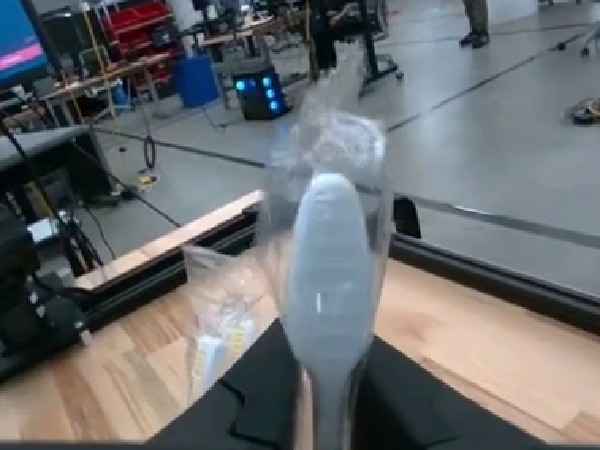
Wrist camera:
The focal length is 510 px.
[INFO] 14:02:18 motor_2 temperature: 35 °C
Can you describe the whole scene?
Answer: A gripper holds a pale object in clear plastic over a wooden tabletop with a black frame along its edges, and another clear plastic package lies on the table. Behind it is a workspace with a grey floor, desks, cables and electronic equipment. Someone's legs and feet can be seen near the top right.
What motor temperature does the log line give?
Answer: The log line gives a motor temperature of 35 °C.
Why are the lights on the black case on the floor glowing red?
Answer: The lights on the black case are blue, not red.
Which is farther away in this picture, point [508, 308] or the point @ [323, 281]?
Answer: Point [508, 308].
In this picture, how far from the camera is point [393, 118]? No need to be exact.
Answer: 4.20 m.
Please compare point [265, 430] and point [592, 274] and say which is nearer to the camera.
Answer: Point [265, 430].
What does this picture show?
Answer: A black gripper is holding a pale, rounded object with a narrow handle, wrapped in clear plastic, above a wooden table.
